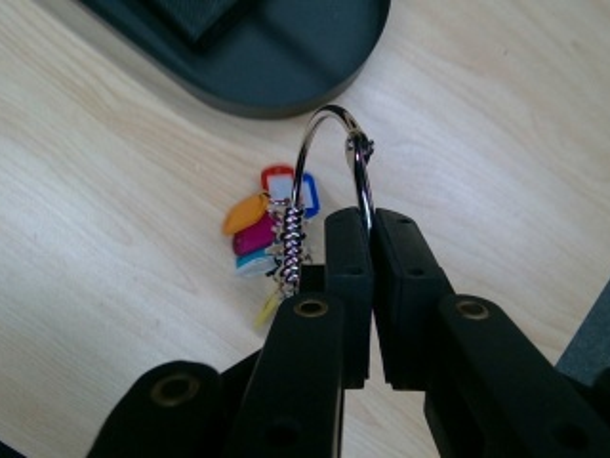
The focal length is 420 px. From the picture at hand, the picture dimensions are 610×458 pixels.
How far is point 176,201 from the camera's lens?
26.0 centimetres

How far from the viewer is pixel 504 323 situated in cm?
6.8

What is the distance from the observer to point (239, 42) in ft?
0.86

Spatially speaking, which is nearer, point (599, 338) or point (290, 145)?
point (290, 145)

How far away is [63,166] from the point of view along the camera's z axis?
0.26 meters

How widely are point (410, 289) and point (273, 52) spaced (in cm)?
22.7

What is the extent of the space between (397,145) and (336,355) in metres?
0.23

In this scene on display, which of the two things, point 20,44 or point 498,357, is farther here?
point 20,44

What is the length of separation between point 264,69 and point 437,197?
0.459 feet

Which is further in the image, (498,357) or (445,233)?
(445,233)

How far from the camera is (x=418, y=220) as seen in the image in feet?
0.89

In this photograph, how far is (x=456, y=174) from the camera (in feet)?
0.90

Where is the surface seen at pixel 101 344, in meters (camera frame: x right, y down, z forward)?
(-0.122, 0.069, 0.256)

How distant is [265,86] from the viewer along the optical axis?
26.4cm

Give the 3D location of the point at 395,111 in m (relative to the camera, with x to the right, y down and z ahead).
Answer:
(0.060, -0.078, 0.272)

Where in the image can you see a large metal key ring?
(336,157)

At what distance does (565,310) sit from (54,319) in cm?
33.2

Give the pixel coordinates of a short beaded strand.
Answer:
(288, 247)

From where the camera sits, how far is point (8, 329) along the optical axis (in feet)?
0.83
